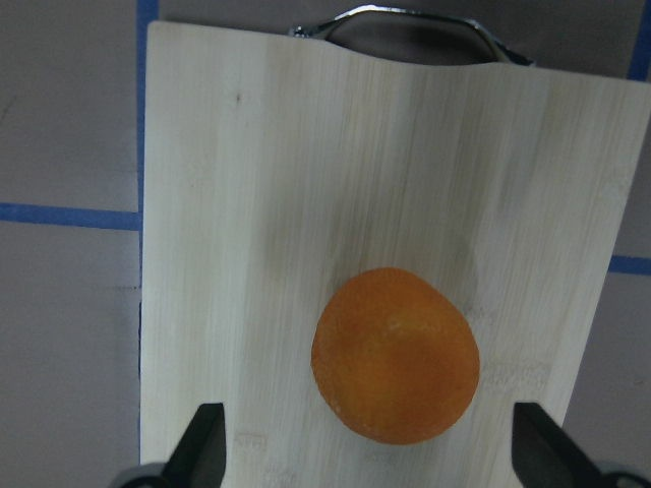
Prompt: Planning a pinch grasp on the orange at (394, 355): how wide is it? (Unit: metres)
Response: 0.074 m.

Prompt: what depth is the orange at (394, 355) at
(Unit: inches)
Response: 7.3 in.

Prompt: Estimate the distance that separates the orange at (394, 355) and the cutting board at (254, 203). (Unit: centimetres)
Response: 10.4 cm.

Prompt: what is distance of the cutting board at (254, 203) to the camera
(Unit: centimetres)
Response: 23.7 cm.

